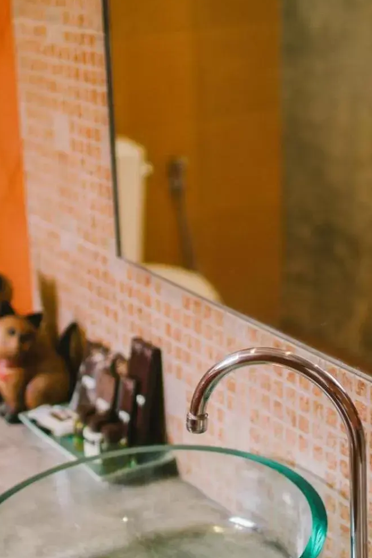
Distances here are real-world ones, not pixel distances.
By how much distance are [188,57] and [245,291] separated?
1.23 feet

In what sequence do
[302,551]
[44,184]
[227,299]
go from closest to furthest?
[302,551] < [227,299] < [44,184]

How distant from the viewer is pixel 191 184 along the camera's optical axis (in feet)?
5.29

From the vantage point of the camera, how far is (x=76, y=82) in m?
1.62

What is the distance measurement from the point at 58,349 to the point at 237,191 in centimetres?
42

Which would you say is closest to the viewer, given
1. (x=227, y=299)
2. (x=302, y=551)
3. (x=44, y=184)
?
(x=302, y=551)

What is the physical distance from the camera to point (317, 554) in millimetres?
1104

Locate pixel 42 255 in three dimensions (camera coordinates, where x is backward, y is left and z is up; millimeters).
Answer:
(-1842, 252, 41)

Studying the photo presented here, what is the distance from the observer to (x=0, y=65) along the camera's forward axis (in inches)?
78.1

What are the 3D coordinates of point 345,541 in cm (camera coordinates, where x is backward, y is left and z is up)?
(-124, -19, -32)

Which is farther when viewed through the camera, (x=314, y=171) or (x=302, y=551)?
(x=314, y=171)

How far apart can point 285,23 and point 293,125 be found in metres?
0.15

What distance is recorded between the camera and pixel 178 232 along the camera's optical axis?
1.59 metres

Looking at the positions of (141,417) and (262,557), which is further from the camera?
(141,417)

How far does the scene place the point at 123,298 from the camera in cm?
161

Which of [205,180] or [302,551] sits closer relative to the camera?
[302,551]

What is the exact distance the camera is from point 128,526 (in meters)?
1.38

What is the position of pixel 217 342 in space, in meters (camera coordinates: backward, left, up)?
(-1.39, -0.04, -0.08)

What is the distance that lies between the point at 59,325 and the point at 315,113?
1.94 ft

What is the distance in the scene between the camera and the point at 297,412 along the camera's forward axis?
50.1 inches

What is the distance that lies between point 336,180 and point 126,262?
13.3 inches

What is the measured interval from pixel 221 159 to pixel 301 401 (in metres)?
0.48

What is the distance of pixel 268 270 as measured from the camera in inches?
60.0
